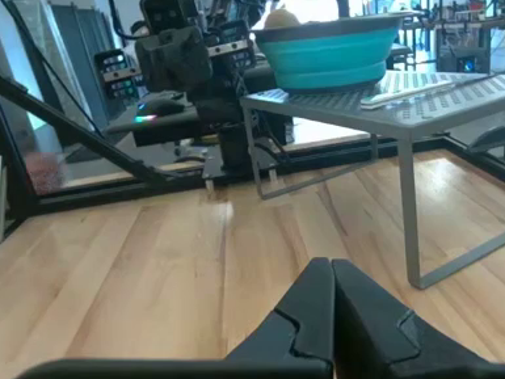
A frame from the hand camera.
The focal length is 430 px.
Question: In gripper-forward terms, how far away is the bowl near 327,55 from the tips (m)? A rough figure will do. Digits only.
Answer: 0.40

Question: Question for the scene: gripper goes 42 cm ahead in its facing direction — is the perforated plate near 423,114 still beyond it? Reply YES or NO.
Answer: NO.

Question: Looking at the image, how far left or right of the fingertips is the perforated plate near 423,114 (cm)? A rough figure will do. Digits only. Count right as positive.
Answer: +10

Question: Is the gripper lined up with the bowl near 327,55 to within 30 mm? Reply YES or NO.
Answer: NO.

